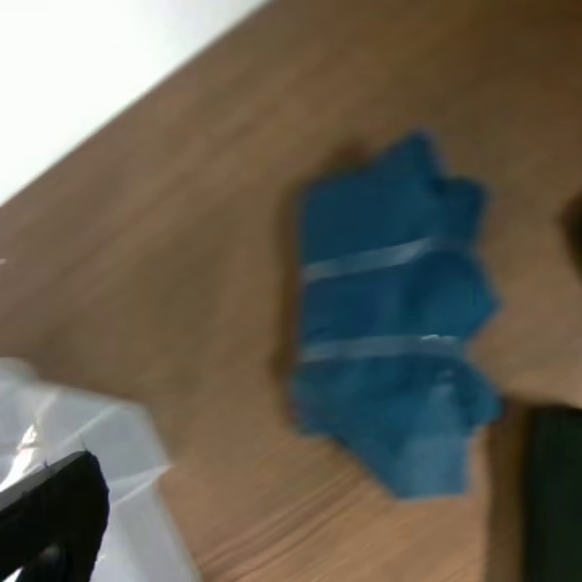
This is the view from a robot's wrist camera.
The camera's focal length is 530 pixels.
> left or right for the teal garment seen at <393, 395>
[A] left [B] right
B
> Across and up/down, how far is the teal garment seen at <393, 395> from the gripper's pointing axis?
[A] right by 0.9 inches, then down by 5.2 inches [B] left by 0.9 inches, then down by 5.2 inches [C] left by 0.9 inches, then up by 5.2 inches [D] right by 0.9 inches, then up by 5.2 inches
A
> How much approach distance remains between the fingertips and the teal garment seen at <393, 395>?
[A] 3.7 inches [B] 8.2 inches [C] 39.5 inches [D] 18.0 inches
B
